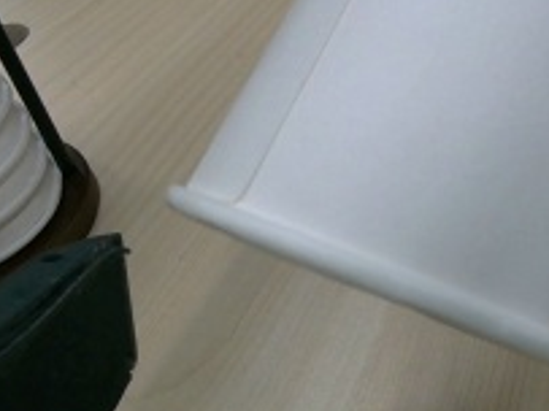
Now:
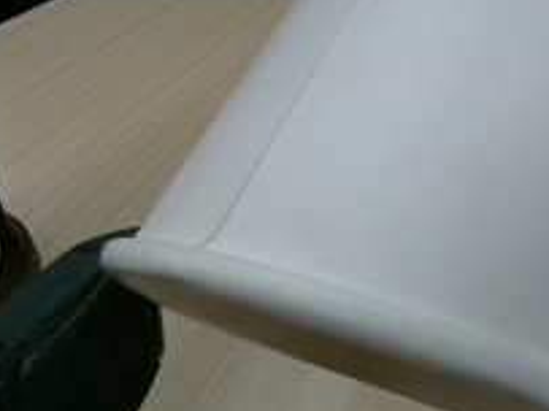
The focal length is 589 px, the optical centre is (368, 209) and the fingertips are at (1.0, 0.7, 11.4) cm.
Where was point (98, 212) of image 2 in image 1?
[149, 138]
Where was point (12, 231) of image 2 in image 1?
[71, 159]
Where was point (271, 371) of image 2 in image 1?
[313, 288]
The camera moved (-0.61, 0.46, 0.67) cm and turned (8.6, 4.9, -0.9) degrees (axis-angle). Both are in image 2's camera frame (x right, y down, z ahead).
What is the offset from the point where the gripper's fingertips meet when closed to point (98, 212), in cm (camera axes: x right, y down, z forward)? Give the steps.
Same point in image 1: (149, 138)
Lens distortion: small
With the camera's turn undone = (149, 138) rotated by (-8.6, -4.9, 0.9) degrees = (92, 222)
Parallax in y = 222 − 212 = 10 px
Pixels from centre = 222 − 209 = 13 px
Depth = (focal length × move down − pixels from centre × move ahead) / parallax = (589 × 0.46 − 13 × 0.67) / 10 = (270.94 − 8.71) / 10 = 262.23 / 10 = 26.2 cm
Right of the camera = (x − centre x) × depth / focal length = (98 − 368) × 26.2 / 589 = -12.0 cm
Down from the camera = (y − centre y) × depth / focal length = (212 − 209) × 26.2 / 589 = 0.1 cm
From the fingertips = (right, down, depth) − fingertips = (-12.0, 0.1, 26.2) − (1.0, 0.7, 11.4) = (-13.0, -0.6, 14.8) cm
Between the fingers? no
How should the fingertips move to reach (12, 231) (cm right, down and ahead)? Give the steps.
Same point in image 1: (71, 159)
Lens distortion: small
With the camera's turn undone = (71, 159) rotated by (-8.6, -4.9, 0.9) degrees = (6, 242)
Parallax in y = 242 − 231 = 11 px
Pixels from centre = 242 − 209 = 33 px
Depth = (focal length × move down − pixels from centre × move ahead) / parallax = (589 × 0.46 − 33 × 0.67) / 11 = (270.94 − 22.11) / 11 = 248.83 / 11 = 22.6 cm
Right of the camera = (x − centre x) × depth / focal length = (12 − 368) × 22.6 / 589 = -13.7 cm
Down from the camera = (y − centre y) × depth / focal length = (231 − 209) × 22.6 / 589 = 0.8 cm
From the fingertips = (right, down, depth) − fingertips = (-13.7, 0.8, 22.6) − (1.0, 0.7, 11.4) = (-14.7, 0.1, 11.2) cm
Between the fingers? no
